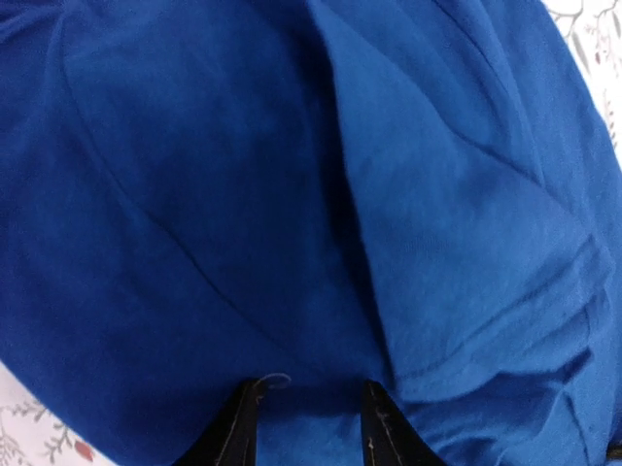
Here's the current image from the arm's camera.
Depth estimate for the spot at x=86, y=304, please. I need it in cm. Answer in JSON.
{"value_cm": 8.5}

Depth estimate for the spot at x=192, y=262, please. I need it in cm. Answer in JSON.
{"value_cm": 9.2}

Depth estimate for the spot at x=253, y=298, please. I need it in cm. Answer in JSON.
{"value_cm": 9.4}

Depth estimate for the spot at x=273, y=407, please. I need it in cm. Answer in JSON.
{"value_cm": 9.4}

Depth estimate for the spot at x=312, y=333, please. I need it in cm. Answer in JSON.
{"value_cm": 9.7}

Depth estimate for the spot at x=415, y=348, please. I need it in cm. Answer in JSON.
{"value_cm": 9.9}

